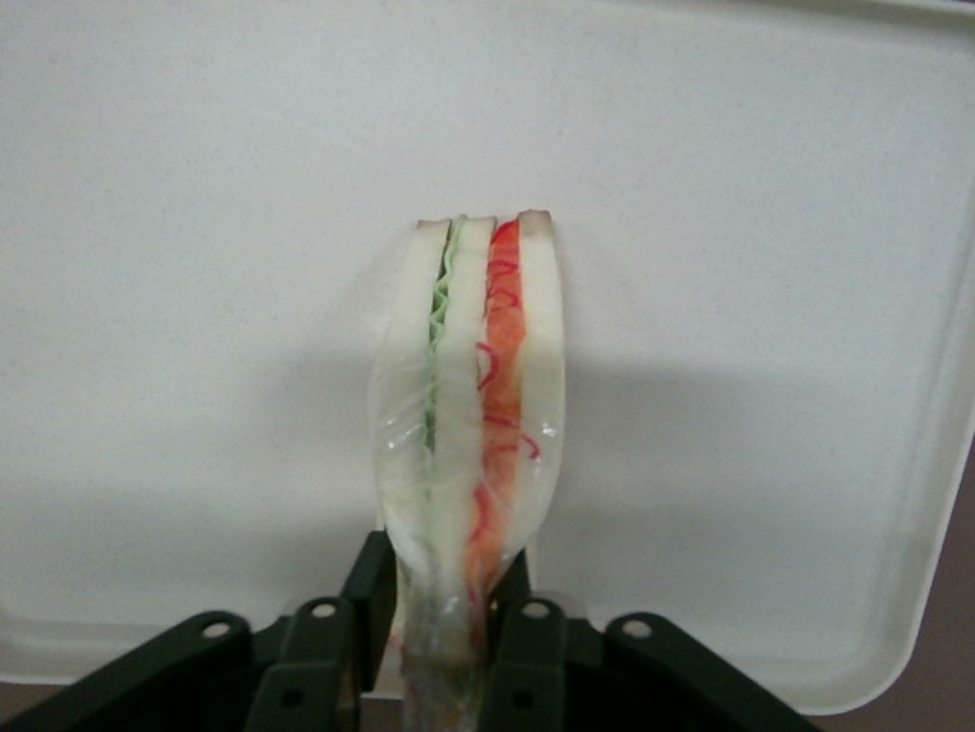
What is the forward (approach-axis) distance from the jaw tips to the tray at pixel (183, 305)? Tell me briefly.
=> 0.051 m forward.
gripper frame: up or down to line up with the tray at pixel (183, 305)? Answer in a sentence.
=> It's up.
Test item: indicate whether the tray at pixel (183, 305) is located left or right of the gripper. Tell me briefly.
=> Looks like left.
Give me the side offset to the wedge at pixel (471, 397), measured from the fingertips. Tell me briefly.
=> Approximately 0.007 m to the right.
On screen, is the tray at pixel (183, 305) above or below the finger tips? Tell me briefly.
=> In the photo, the tray at pixel (183, 305) is above the finger tips.
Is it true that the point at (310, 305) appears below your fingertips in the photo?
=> No.
